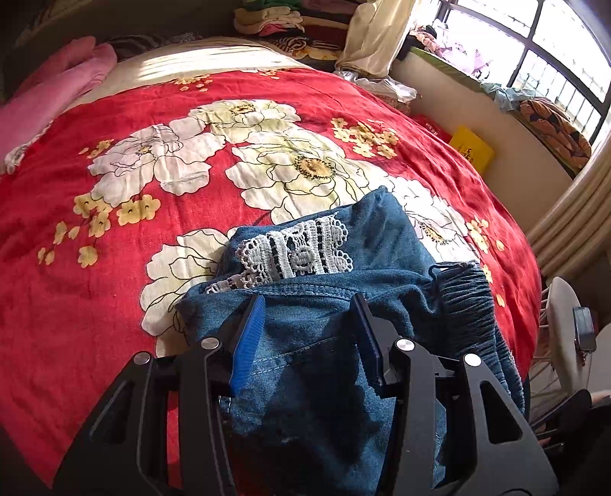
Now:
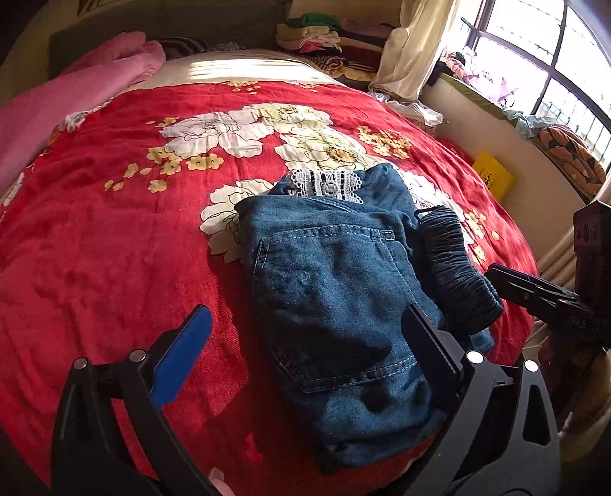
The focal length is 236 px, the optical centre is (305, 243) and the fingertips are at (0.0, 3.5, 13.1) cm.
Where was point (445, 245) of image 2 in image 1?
[473, 337]
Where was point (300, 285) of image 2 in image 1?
[281, 436]
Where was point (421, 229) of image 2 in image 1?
[443, 314]
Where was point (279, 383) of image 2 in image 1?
out of view
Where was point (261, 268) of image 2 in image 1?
[226, 411]
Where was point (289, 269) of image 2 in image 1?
[264, 416]
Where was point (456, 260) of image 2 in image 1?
[486, 353]
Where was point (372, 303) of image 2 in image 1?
[374, 442]
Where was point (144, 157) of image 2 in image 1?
[71, 211]
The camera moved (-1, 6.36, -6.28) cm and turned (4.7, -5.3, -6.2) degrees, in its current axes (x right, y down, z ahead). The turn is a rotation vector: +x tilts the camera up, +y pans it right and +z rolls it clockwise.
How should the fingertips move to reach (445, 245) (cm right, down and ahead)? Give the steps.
Match in image 1: (473, 337)
Lens distortion: too large to triangulate
Depth by eye ~ 15.2 cm
Right of the camera ~ 10.3 cm
Down from the camera ~ 0.2 cm
From the fingertips = (right, down, depth) - fingertips = (10.3, 0.2, 15.2) - (0.0, 3.5, 13.1) = (10.3, -3.3, 2.1) cm
Would the fingertips close on that exact spot? no
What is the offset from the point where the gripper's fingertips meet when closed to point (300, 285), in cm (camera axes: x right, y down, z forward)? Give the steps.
Match in image 1: (281, 436)
Lens distortion: too large to triangulate
Depth by eye ~ 13.0 cm
Right of the camera = (x - centre x) * depth / focal length = (300 - 305) * 13.0 / 236 = -0.3 cm
Down from the camera = (y - centre y) * depth / focal length = (285 - 243) * 13.0 / 236 = 2.3 cm
From the fingertips = (right, down, depth) - fingertips = (-0.3, 2.3, 13.0) - (0.0, 3.5, 13.1) = (-0.3, -1.2, -0.1) cm
Would the fingertips close on that exact spot? maybe
